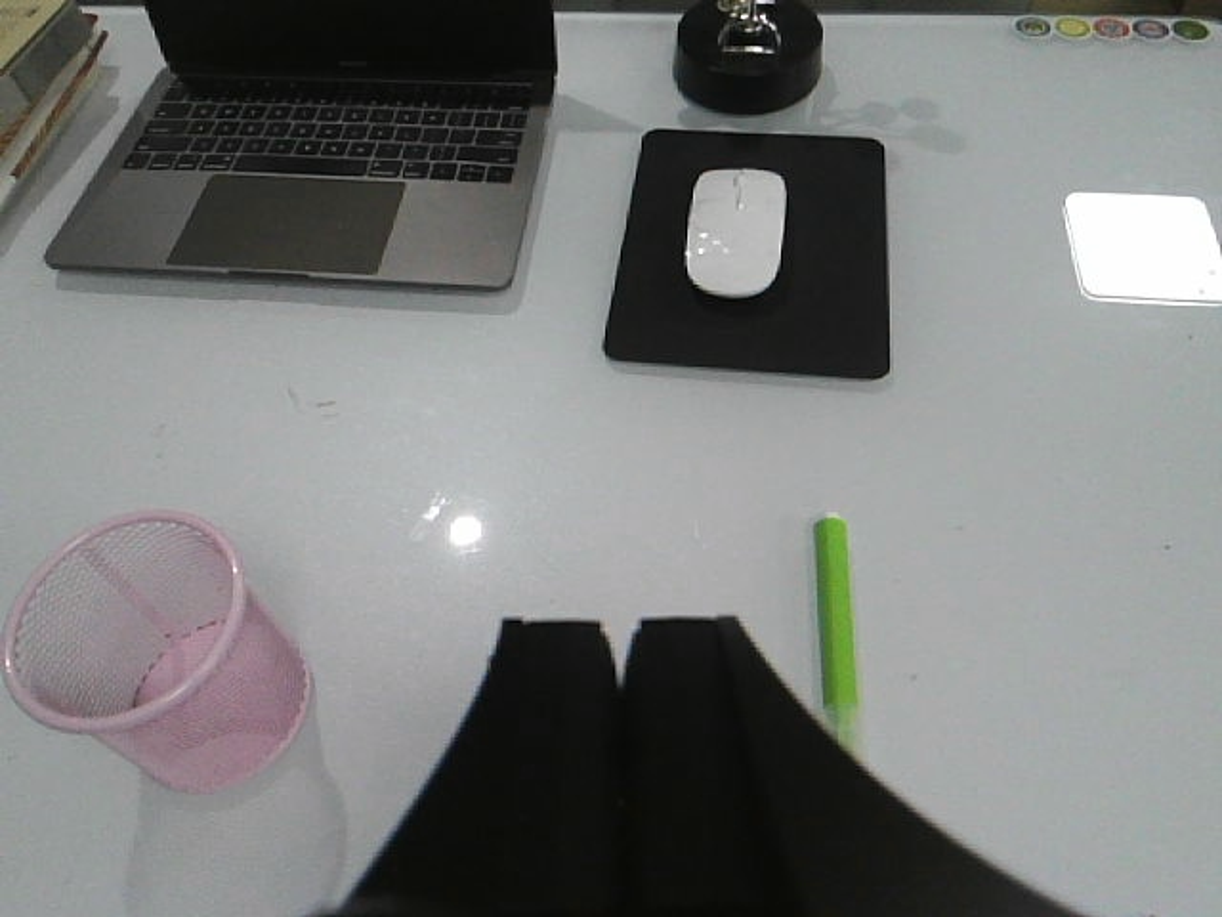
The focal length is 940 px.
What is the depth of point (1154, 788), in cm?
39.7
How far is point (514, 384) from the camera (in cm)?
53.8
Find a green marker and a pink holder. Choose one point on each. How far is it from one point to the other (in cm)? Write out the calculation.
Green marker: pixel (837, 654), depth ≈ 42.2 cm
Pink holder: pixel (142, 648), depth ≈ 42.9 cm
Difference in the image plane ≈ 31.4 cm
Depth difference = 42.9 - 42.2 = 0.7 cm
Straight-line distance = √(difference in the image plane² + depth difference²) = √(31.4² + 0.7²) = 31.4 cm
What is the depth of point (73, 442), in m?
0.531
